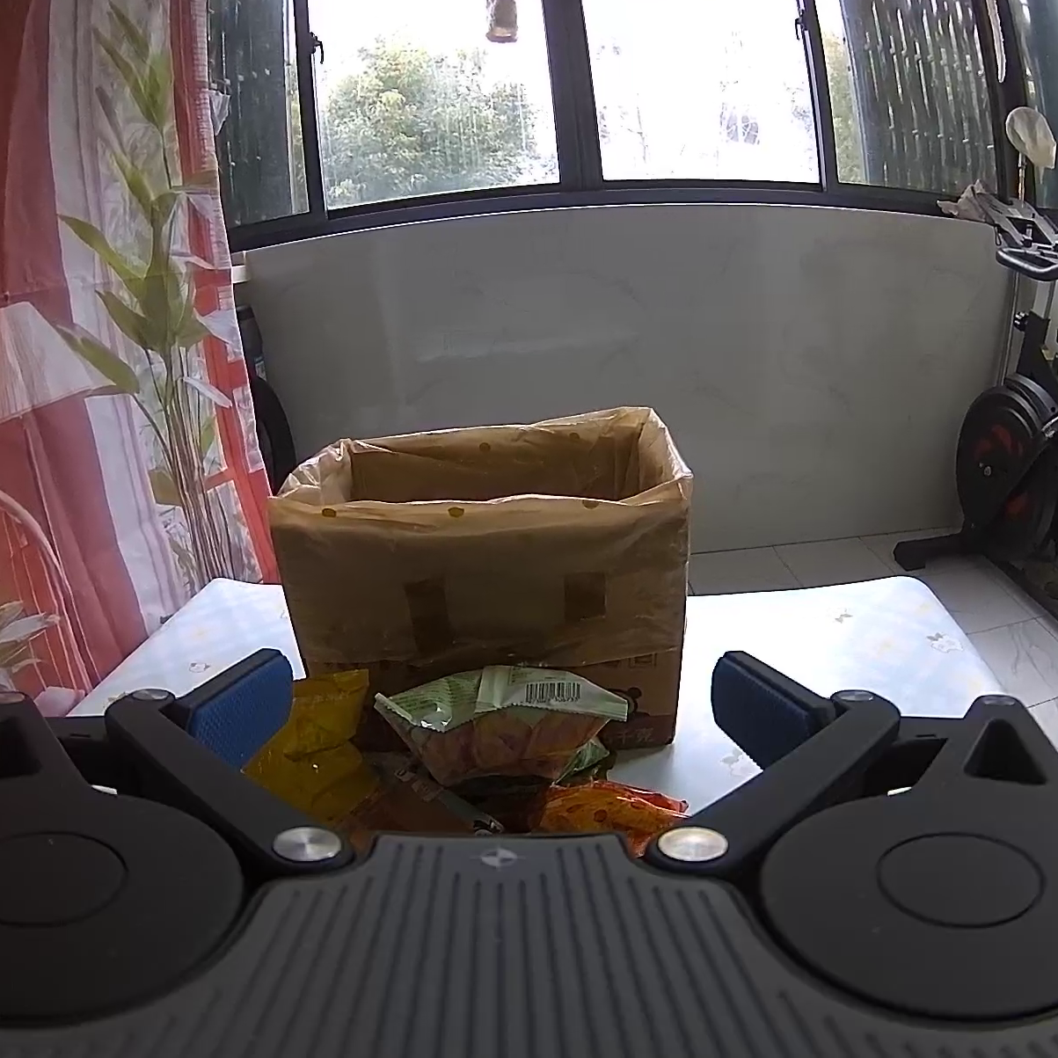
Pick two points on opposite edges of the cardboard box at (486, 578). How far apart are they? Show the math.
Real size ≈ 29.1 cm
Endpoints: (280, 578), (686, 578)
Size in pixels = 686 - 280 = 406 px
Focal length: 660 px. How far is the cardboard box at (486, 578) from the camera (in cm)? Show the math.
Distance = focal length * real size / size in pixels = 660 * 29.1 / 406 = 47.3 cm
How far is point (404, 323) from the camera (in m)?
1.647
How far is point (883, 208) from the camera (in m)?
1.548
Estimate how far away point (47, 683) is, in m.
0.580
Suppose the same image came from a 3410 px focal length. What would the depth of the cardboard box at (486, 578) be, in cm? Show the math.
Distance = focal length * real size / size in pixels = 3410 * 29.1 / 406 = 244.4 cm
